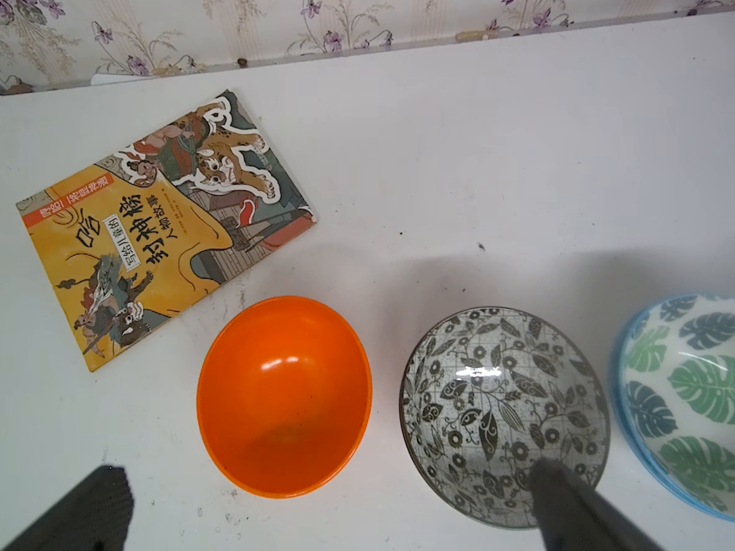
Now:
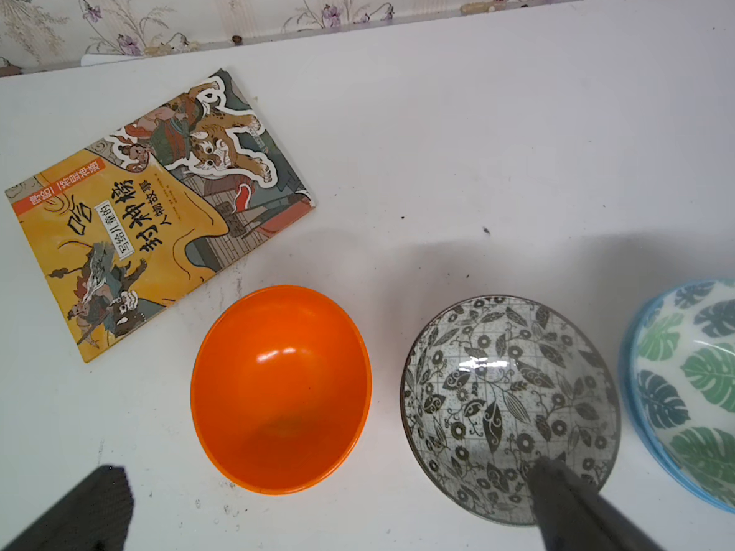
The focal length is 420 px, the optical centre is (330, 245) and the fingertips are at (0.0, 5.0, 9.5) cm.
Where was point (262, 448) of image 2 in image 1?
[266, 453]
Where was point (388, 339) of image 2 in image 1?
[387, 349]
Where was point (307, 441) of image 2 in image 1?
[309, 447]
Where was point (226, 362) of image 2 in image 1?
[230, 370]
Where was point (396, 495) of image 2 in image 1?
[395, 502]
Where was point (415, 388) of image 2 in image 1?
[413, 396]
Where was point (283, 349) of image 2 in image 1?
[286, 358]
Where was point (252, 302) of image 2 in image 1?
[256, 312]
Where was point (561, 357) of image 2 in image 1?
[553, 367]
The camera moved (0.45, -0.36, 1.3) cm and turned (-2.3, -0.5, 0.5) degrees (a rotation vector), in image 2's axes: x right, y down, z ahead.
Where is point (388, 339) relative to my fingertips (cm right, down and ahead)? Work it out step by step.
Match in image 1: (387, 349)
Lens distortion: small
Without the rotation = (387, 349) rotated by (2.3, 0.5, -0.5) degrees = (391, 331)
Disparity in y = 331 - 339 = -8 px, too small to triangulate
Estimated depth: about 33.1 cm
Right of the camera: about 4.5 cm
Down from the camera: about 6.9 cm
Offset = (right, down, depth) - fingertips = (4.5, 6.9, 33.1) - (0.0, 5.0, 9.5) = (4.5, 1.9, 23.6) cm
Between the fingers? no
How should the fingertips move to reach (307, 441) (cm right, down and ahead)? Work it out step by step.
Match in image 1: (309, 447)
Lens distortion: small
Without the rotation = (309, 447) rotated by (2.3, 0.5, -0.5) degrees = (315, 427)
Disparity in y = 427 - 441 = -14 px
Pixels from centre = 427 - 245 = 182 px
Depth = (focal length * move down - pixels from centre * move ahead) / disparity = (420 * (-0.36) - 182 * 1.3) / (-14) = (-151.2 - 236.6) / (-14) = -387.8 / (-14) = 27.7 cm
Right of the camera: about -1.5 cm
Down from the camera: about 12.1 cm
Offset = (right, down, depth) - fingertips = (-1.5, 12.1, 27.7) - (0.0, 5.0, 9.5) = (-1.5, 7.1, 18.2) cm
Between the fingers? no
